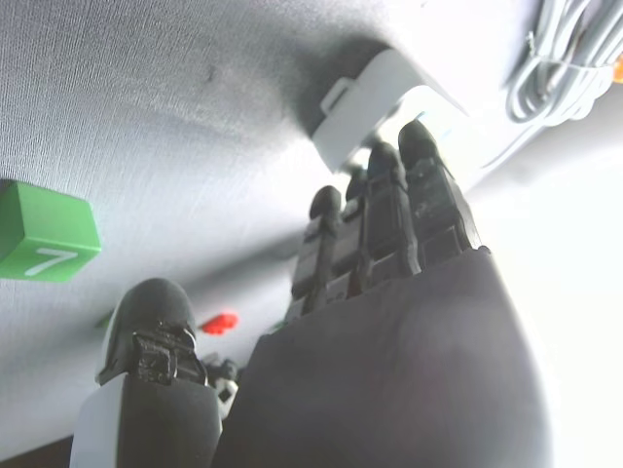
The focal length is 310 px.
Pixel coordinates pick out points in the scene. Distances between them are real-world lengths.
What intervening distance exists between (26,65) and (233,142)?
0.080 meters

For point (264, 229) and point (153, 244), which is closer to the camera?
point (153, 244)

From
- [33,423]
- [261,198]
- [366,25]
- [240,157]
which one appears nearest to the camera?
[366,25]

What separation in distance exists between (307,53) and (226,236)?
133mm

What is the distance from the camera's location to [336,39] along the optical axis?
0.141 meters

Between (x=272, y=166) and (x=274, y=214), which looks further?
(x=274, y=214)

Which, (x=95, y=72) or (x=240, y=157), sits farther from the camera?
(x=240, y=157)

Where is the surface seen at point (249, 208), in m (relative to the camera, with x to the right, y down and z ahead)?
(-0.054, -0.023, 0.212)

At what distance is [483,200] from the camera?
1.541ft

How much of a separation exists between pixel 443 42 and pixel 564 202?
1.152ft

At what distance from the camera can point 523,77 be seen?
0.233m

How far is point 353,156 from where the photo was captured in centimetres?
16.5

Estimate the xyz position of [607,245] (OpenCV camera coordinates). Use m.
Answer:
(0.361, 0.003, 0.404)

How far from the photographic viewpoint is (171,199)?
0.170 meters

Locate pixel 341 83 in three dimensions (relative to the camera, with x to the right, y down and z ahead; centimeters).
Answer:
(0.6, -8.1, 16.1)

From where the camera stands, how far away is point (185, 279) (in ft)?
0.809

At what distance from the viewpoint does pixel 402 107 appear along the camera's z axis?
153 millimetres

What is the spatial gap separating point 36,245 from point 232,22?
0.355 ft

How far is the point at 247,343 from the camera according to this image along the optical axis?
1.744 ft

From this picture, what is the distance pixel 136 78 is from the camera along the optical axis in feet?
0.368

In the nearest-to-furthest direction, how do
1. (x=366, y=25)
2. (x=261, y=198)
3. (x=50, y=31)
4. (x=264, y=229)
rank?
(x=50, y=31), (x=366, y=25), (x=261, y=198), (x=264, y=229)

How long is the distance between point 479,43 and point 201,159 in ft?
0.581

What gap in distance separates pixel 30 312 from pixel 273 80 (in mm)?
201
